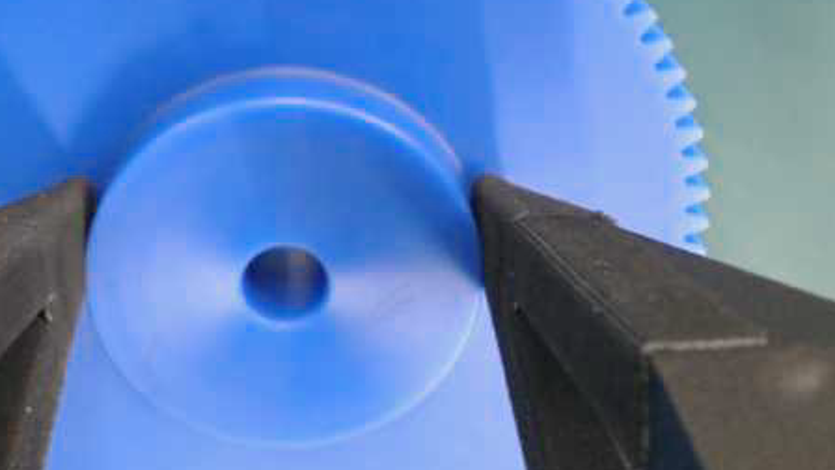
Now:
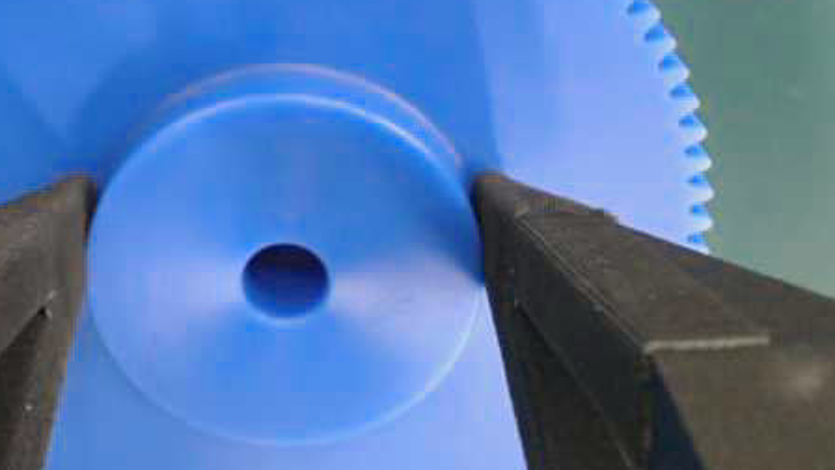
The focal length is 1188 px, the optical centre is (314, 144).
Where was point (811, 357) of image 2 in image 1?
on the gripper
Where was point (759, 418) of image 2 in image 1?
on the gripper
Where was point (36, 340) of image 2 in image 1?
on the gripper
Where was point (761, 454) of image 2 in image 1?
on the gripper
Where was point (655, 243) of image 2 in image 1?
on the gripper
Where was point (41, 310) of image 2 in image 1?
on the gripper
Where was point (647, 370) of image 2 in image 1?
on the gripper
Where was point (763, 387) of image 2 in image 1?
on the gripper
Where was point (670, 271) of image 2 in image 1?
on the gripper
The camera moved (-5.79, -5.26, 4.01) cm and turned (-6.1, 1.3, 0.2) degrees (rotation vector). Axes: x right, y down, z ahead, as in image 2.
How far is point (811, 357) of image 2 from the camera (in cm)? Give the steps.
Match in image 1: it moves with the camera, so can't triangulate
Depth ≈ 9.5 cm
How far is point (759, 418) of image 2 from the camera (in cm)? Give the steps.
Match in image 1: it moves with the camera, so can't triangulate
Depth ≈ 8.9 cm
